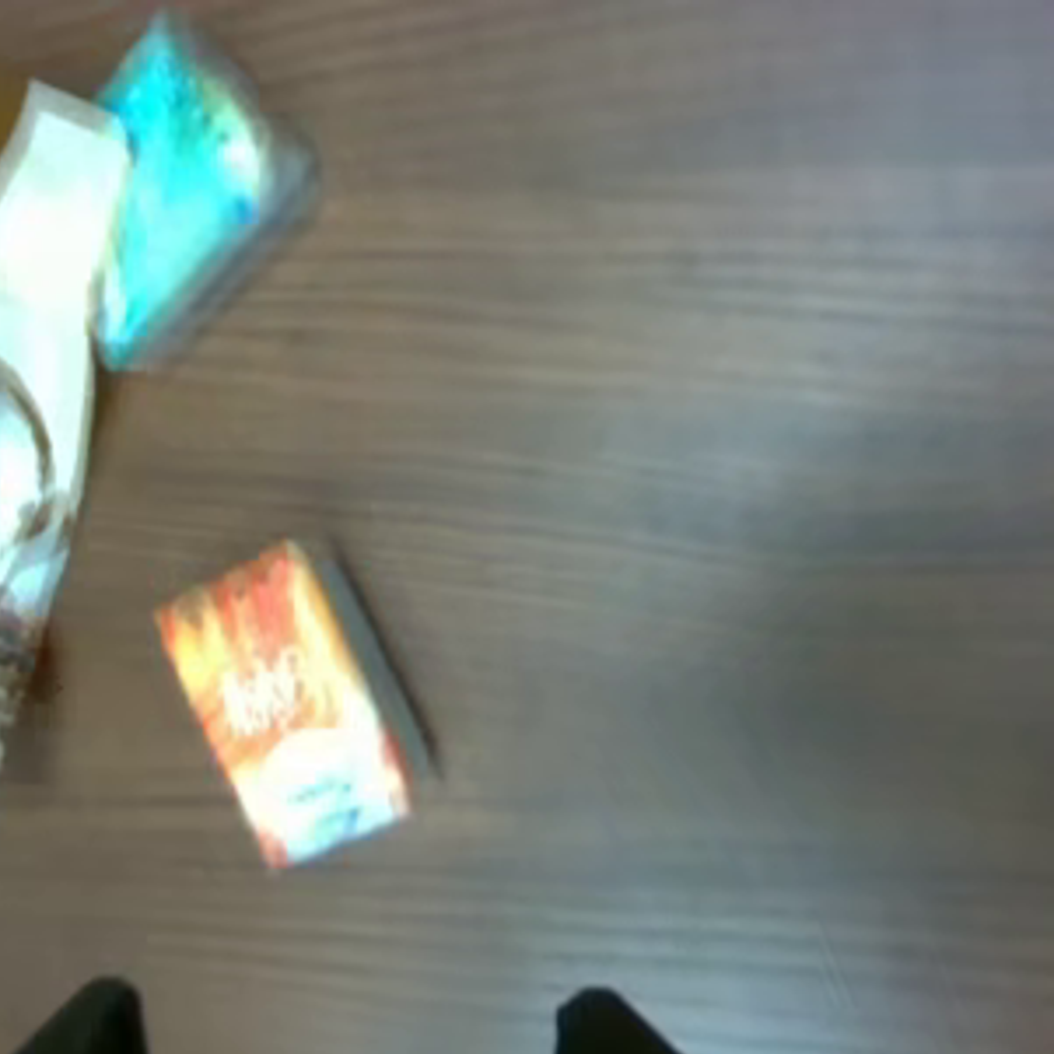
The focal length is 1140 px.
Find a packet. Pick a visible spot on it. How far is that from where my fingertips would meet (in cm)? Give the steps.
Where the fingertips would meet: pixel (358, 1043), depth ≈ 9.5 cm
Packet: pixel (288, 681), depth ≈ 30.6 cm
Forward = object depth - fingertip depth = 30.6 - 9.5 = 21.1 cm
Right of the fingertips ≈ -1.9 cm
Down from the fingertips ≈ -2.0 cm
Straight-line distance = √(forward² + right² + down²) = √(21.1² + (-1.9)² + (-2.0)²) = 21.3 cm
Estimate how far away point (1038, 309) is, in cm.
25.2
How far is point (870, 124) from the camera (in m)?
0.26
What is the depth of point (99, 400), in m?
0.35
